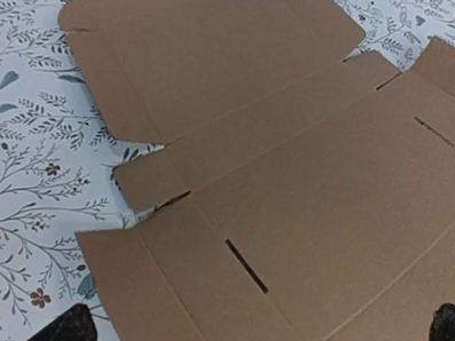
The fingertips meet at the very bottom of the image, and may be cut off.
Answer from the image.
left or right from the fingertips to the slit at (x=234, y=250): Left
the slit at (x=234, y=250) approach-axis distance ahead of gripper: 18.7 centimetres
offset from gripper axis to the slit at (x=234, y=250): Left 2.4 centimetres / down 13.8 centimetres
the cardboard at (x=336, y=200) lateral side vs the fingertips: Right
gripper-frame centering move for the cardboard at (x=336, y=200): Right 6.8 centimetres / down 11.9 centimetres
